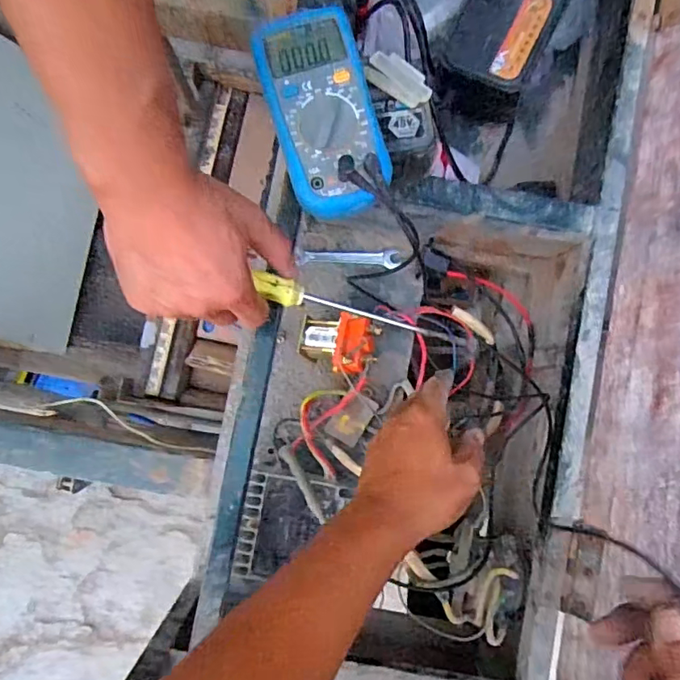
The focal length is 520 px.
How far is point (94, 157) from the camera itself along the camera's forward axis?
0.297 metres

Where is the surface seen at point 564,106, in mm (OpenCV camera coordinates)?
(256, -266, 596)

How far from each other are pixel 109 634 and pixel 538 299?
111.9 cm

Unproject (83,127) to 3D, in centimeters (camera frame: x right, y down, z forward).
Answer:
(-13.9, -11.6, 28.4)

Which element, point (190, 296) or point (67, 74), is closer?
point (67, 74)

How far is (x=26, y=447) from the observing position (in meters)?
0.588

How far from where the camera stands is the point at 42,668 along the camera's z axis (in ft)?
3.706

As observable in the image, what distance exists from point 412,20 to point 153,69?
1.133 ft

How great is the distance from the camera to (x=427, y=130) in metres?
0.386

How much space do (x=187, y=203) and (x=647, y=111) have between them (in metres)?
0.403

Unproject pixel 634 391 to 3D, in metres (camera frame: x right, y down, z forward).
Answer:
(0.240, 0.042, 0.427)

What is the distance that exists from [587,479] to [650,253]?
0.640ft

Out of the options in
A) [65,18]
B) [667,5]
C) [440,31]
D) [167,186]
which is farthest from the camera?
[440,31]

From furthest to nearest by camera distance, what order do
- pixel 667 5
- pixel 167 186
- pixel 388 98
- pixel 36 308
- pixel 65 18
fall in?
pixel 36 308
pixel 667 5
pixel 388 98
pixel 167 186
pixel 65 18

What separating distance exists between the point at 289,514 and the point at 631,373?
0.338 m

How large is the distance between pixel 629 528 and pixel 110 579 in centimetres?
109.8

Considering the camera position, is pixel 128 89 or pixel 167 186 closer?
pixel 128 89

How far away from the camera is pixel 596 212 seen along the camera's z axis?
1.503 ft

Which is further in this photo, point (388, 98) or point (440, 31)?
point (440, 31)

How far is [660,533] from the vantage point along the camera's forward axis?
0.392 meters

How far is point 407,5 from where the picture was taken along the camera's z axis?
1.704 feet

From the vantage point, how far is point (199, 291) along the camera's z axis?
0.348 metres

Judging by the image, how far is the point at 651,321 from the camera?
1.400 feet
